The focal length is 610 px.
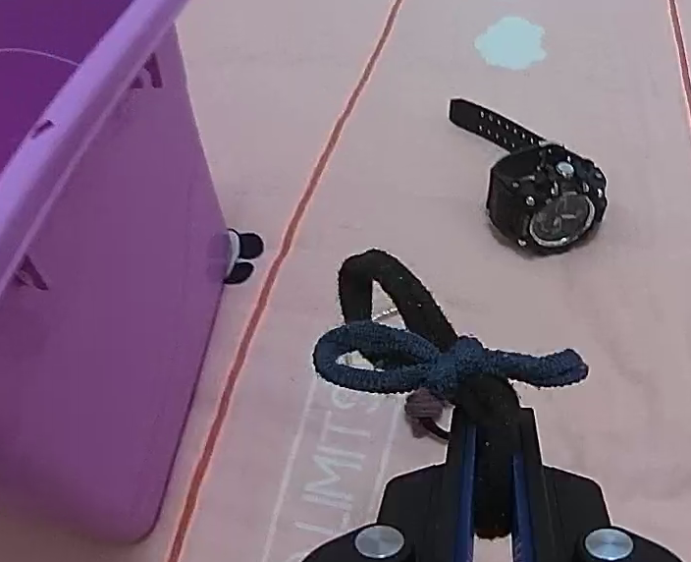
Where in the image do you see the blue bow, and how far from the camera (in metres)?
(449,366), 0.116 metres

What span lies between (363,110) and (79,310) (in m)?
0.28

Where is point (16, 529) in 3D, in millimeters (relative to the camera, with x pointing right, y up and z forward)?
(-198, -137, 289)

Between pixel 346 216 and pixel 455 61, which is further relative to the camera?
pixel 455 61

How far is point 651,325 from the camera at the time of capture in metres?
0.29

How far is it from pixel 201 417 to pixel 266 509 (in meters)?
0.06

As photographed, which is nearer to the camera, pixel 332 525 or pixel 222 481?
pixel 332 525

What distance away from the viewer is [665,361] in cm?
27.6

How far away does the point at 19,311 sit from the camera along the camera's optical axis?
0.552ft

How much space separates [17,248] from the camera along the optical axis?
5.97 inches

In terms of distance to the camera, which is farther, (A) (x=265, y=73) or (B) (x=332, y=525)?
(A) (x=265, y=73)

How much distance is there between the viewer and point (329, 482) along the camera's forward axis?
0.28m

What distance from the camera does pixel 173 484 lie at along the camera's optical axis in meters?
0.29

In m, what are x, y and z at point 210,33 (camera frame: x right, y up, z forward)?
(-0.138, 0.229, 0.531)

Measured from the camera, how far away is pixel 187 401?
12.30 inches

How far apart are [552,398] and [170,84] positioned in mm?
234

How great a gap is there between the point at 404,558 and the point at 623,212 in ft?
1.03

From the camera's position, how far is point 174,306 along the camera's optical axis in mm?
290
